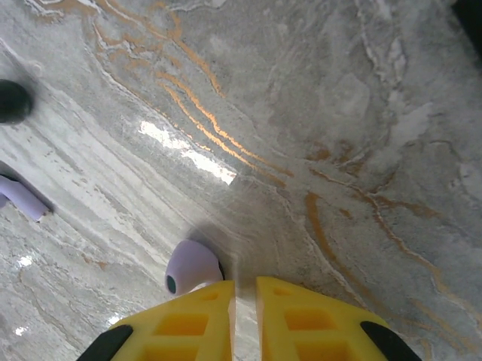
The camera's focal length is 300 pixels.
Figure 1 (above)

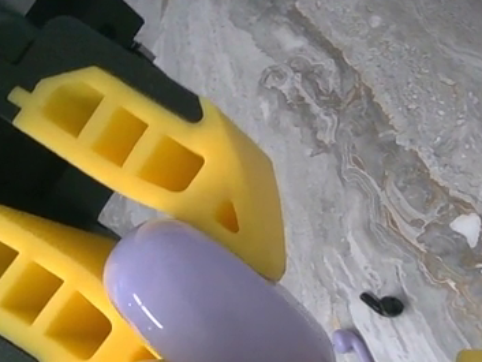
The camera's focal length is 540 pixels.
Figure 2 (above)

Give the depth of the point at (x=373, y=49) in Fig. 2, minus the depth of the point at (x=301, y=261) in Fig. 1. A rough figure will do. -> 32 cm
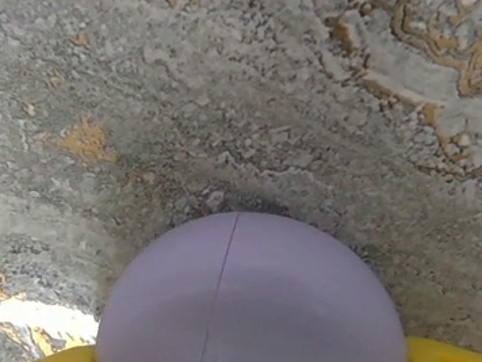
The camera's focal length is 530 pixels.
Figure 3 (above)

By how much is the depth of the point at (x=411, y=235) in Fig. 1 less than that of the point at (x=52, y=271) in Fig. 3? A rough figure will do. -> 3 cm
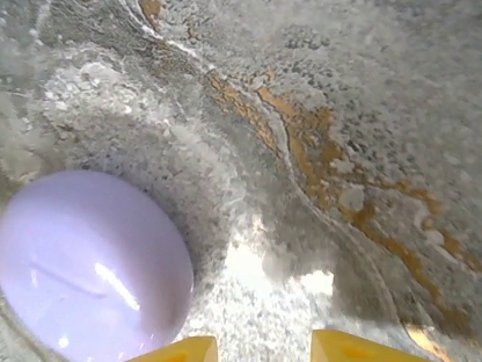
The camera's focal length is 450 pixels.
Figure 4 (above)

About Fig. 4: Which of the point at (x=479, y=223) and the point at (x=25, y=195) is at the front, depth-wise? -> the point at (x=479, y=223)
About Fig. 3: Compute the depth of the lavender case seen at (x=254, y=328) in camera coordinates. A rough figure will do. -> around 8 cm
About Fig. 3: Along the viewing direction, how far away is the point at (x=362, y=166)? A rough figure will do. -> around 9 cm
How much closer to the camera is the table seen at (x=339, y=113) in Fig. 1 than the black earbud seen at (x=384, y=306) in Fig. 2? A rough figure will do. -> 27 cm
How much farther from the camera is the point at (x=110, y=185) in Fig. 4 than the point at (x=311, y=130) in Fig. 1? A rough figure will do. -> 3 cm
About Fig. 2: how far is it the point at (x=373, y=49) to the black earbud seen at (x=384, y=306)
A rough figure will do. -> around 19 cm
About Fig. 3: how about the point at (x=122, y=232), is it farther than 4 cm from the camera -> yes
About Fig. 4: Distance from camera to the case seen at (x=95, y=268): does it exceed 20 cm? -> no
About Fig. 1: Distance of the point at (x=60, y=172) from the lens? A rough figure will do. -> around 10 cm
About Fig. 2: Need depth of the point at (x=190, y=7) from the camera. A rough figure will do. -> around 55 cm
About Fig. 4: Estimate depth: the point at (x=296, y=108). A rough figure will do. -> around 9 cm
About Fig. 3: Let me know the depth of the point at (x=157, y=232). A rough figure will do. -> around 9 cm
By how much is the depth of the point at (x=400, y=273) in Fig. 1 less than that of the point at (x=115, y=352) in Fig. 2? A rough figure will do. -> 3 cm
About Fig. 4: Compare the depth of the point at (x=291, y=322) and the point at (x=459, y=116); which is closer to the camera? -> the point at (x=459, y=116)
